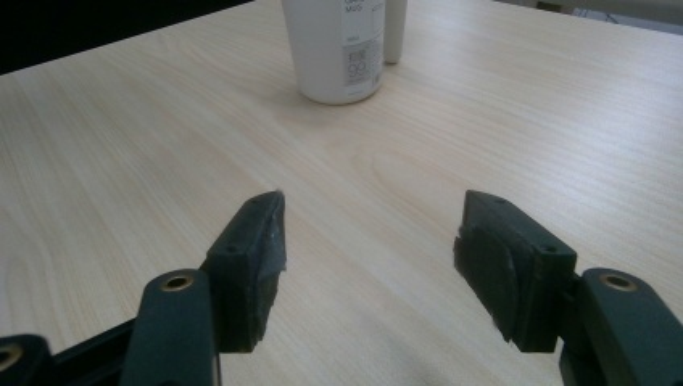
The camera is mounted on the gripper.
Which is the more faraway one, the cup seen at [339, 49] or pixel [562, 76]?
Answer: pixel [562, 76]
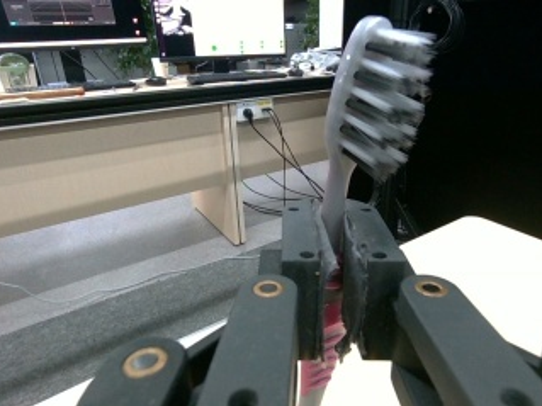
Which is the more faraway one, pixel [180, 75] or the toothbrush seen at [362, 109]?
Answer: pixel [180, 75]
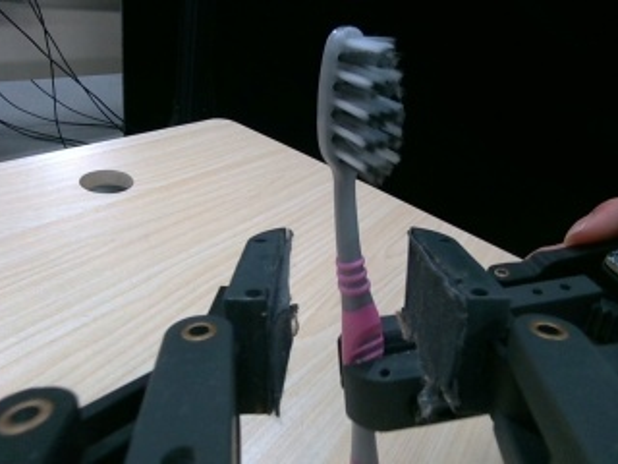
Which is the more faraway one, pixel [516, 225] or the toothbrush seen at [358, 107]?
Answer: pixel [516, 225]
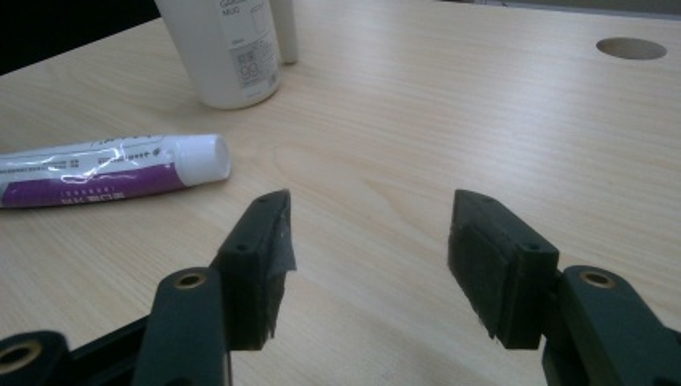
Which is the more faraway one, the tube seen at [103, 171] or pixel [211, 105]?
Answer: pixel [211, 105]
